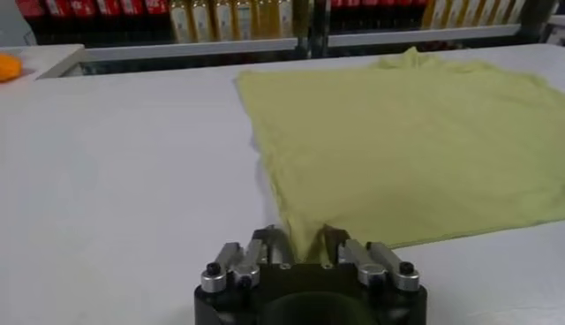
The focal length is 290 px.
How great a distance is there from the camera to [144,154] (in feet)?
1.109

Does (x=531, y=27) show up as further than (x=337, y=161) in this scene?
Yes

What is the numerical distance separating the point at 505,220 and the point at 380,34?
1.049m

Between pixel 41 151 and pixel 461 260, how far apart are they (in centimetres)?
44.9

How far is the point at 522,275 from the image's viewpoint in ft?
0.694

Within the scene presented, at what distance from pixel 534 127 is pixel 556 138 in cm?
2.9

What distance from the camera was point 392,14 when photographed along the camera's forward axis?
1116 millimetres

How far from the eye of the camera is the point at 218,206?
0.271m

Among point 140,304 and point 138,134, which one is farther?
point 138,134

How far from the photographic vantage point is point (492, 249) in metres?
0.232

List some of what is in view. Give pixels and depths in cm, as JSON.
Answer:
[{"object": "fabric", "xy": [415, 150], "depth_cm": 33.9}]

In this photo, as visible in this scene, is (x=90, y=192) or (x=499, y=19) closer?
(x=90, y=192)

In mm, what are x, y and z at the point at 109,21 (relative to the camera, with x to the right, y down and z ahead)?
(-562, -471, 934)

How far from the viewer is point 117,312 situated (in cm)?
19.1

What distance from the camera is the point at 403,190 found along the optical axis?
0.283 metres

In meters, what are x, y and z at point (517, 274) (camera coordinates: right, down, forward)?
(0.173, 0.079, 0.212)

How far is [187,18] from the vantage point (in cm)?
97.3

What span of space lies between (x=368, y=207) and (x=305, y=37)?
893 mm
